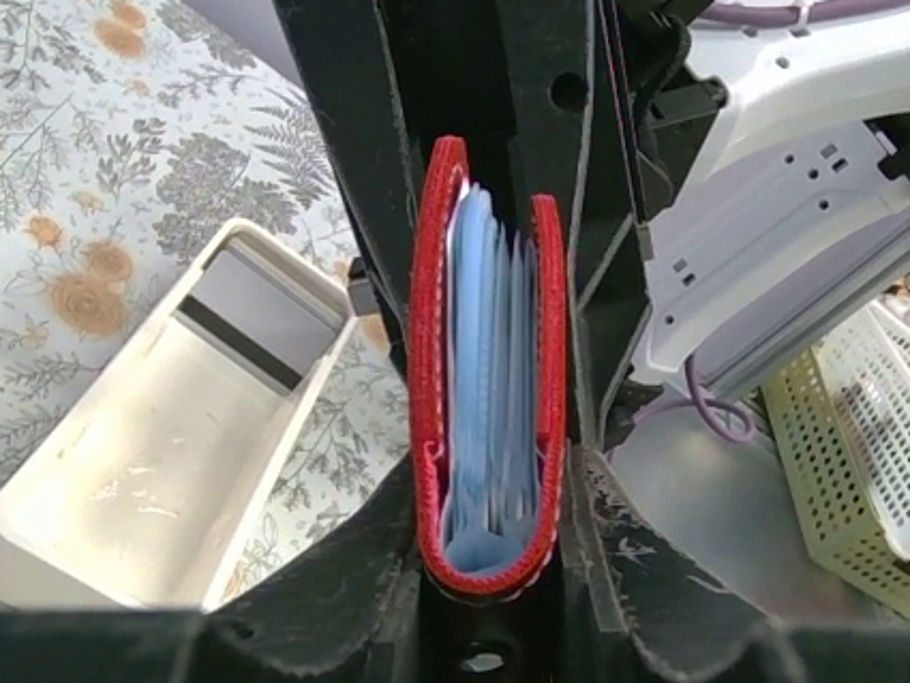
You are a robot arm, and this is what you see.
How far is the card holder at column 491, row 311 from my fingertips, in millimetres? Tell me briefly.
Answer:
It measures 40 mm.
